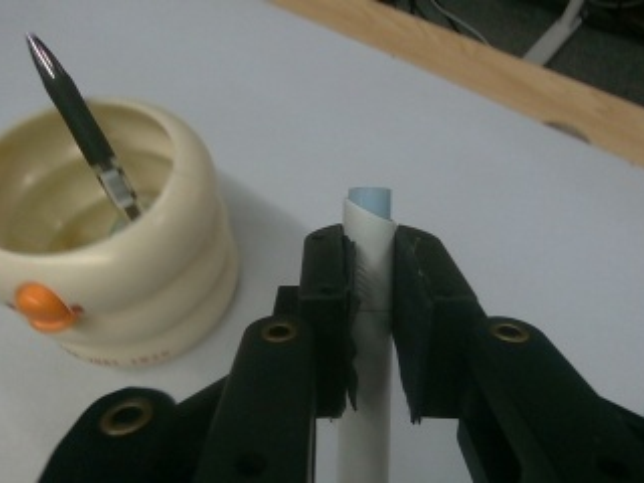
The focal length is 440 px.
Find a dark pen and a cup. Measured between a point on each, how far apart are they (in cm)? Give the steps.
Dark pen: pixel (61, 87), depth ≈ 17.6 cm
Cup: pixel (119, 286), depth ≈ 15.6 cm
Difference across the image ≈ 8.6 cm
Depth difference = 17.6 - 15.6 = 2.0 cm
Distance = √(difference across the image² + depth difference²) = √(8.6² + 2.0²) = 8.8 cm
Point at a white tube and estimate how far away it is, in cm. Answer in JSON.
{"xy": [369, 226], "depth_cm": 8.6}
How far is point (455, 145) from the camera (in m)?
0.316
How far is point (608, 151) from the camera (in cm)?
31.7
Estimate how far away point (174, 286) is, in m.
0.177
